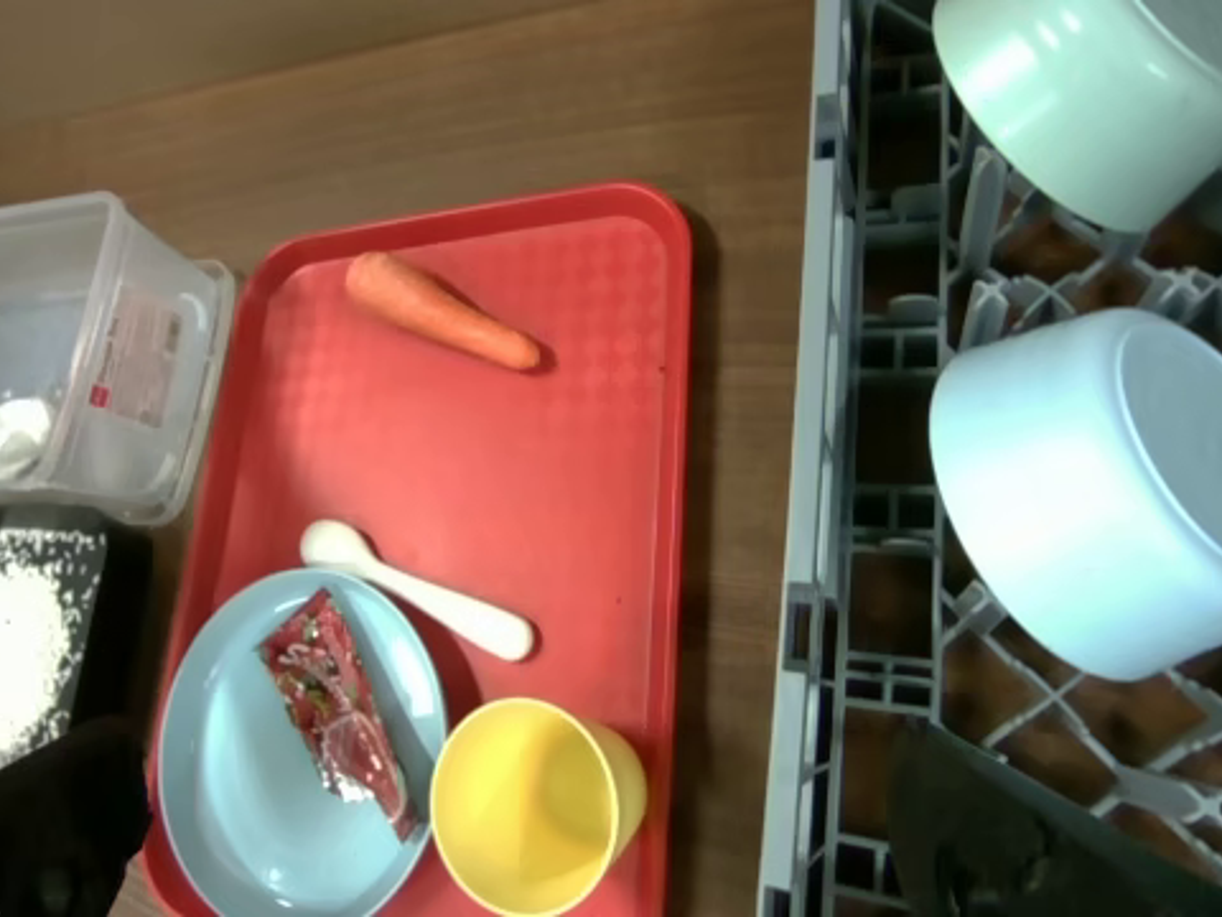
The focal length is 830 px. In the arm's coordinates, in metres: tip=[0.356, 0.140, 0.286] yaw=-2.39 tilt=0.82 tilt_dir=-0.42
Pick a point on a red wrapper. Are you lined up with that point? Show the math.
Red wrapper: pixel (311, 661)
Spot straight below the gripper: (777, 731)
Gap right in the image: about -0.239 m
Gap up in the image: about 0.034 m
Image right, in the arm's axes = (cos(yaw), sin(yaw)) = (cos(-2.39), sin(-2.39)) = (-0.731, -0.683)
Image up, in the arm's axes = (-sin(yaw), cos(yaw)) = (0.683, -0.731)
Move = gap right * image right + gap up * image up = -0.239 * (-0.731, -0.683) + 0.034 * (0.683, -0.731) = (0.198, 0.138) m
Target = tip + move = (0.356, 0.140) + (0.198, 0.138) = (0.554, 0.278) m
Distance to move = sqrt(0.198^2 + 0.138^2) = 0.241 m
Lined up (within 0.02 m)? 0.241 >= 0.02, so no
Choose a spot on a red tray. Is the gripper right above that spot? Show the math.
Red tray: pixel (505, 472)
Spot straight below the gripper: (777, 731)
Gap right in the image: about -0.129 m
Gap up in the image: about 0.131 m
Image right, in the arm's axes = (cos(yaw), sin(yaw)) = (cos(-2.39), sin(-2.39)) = (-0.731, -0.683)
Image up, in the arm's axes = (-sin(yaw), cos(yaw)) = (0.683, -0.731)
Move = gap right * image right + gap up * image up = -0.129 * (-0.731, -0.683) + 0.131 * (0.683, -0.731) = (0.184, -0.008) m
Target = tip + move = (0.356, 0.140) + (0.184, -0.008) = (0.540, 0.132) m
Distance to move = sqrt(0.184^2 + (-0.008)^2) = 0.184 m
Lined up (within 0.02 m)? 0.184 >= 0.02, so no
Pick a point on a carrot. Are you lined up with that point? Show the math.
Carrot: pixel (393, 289)
Spot straight below the gripper: (777, 731)
Gap right in the image: about -0.184 m
Gap up in the image: about 0.235 m
Image right, in the arm's axes = (cos(yaw), sin(yaw)) = (cos(-2.39), sin(-2.39)) = (-0.731, -0.683)
Image up, in the arm's axes = (-sin(yaw), cos(yaw)) = (0.683, -0.731)
Move = gap right * image right + gap up * image up = -0.184 * (-0.731, -0.683) + 0.235 * (0.683, -0.731) = (0.295, -0.046) m
Target = tip + move = (0.356, 0.140) + (0.295, -0.046) = (0.651, 0.094) m
Distance to move = sqrt(0.295^2 + (-0.046)^2) = 0.299 m
Lined up (within 0.02 m)? 0.299 >= 0.02, so no
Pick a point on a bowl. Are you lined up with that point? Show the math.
Bowl: pixel (291, 852)
Spot straight below the gripper: (777, 731)
Gap right in the image: about -0.251 m
Gap up in the image: about -0.062 m
Image right, in the arm's axes = (cos(yaw), sin(yaw)) = (cos(-2.39), sin(-2.39)) = (-0.731, -0.683)
Image up, in the arm's axes = (-sin(yaw), cos(yaw)) = (0.683, -0.731)
Move = gap right * image right + gap up * image up = -0.251 * (-0.731, -0.683) + (-0.062) * (0.683, -0.731) = (0.141, 0.217) m
Target = tip + move = (0.356, 0.140) + (0.141, 0.217) = (0.497, 0.357) m
Distance to move = sqrt(0.141^2 + 0.217^2) = 0.259 m
Lined up (within 0.02 m)? 0.259 >= 0.02, so no
